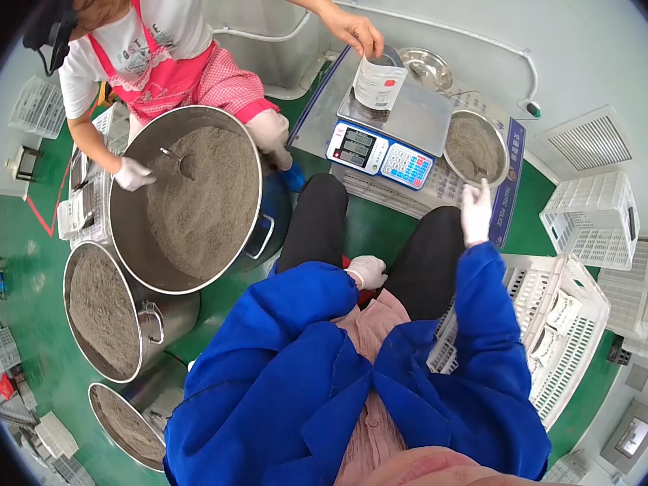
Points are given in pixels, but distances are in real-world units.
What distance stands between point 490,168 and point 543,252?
997 millimetres

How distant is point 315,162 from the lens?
117.0 cm

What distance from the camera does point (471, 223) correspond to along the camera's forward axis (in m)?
0.44

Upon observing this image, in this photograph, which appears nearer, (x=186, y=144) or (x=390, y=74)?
(x=390, y=74)

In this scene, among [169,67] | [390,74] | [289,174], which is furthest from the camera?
[289,174]

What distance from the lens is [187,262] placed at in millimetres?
780

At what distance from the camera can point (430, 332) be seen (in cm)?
51.2

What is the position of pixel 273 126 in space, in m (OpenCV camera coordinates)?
(-0.132, -0.297, 0.579)

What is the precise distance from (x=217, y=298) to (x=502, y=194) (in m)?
1.23

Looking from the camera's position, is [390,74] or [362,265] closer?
[390,74]

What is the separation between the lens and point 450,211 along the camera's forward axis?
58.3cm

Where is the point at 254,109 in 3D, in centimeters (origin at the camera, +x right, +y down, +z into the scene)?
(-18.7, -34.8, 56.5)

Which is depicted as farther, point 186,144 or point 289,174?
point 289,174

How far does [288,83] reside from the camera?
37.43 inches

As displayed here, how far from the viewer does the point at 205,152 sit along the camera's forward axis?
0.71 metres

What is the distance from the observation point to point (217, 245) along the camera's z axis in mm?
781

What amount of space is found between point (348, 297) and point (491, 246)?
30.0 centimetres

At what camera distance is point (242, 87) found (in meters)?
0.56

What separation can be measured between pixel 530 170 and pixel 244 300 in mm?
1623

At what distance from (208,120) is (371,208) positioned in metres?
0.73

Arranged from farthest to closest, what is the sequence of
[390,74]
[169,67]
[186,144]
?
1. [186,144]
2. [169,67]
3. [390,74]

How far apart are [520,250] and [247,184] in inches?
56.11

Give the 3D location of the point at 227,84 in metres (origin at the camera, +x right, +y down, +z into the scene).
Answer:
(-0.277, -0.444, 0.557)
